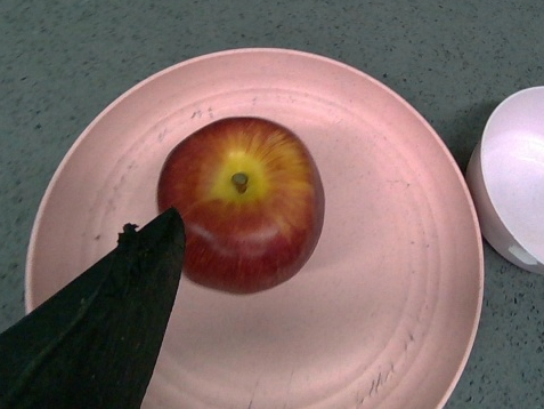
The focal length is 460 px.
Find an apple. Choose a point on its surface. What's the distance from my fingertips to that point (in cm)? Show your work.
Where the fingertips would meet: pixel (372, 224), depth ≈ 10.2 cm
Apple: pixel (242, 183), depth ≈ 18.8 cm
Ahead = object depth − fingertip depth = 18.8 − 10.2 = 8.6 cm
Right of the fingertips ≈ -4.5 cm
Down from the fingertips ≈ -0.1 cm
Total distance = √(ahead² + right² + down²) = √(8.6² + (-4.5)² + (-0.1)²) = 9.7 cm
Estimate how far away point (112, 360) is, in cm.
7.3
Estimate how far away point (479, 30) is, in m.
0.363
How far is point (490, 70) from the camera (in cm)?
34.6
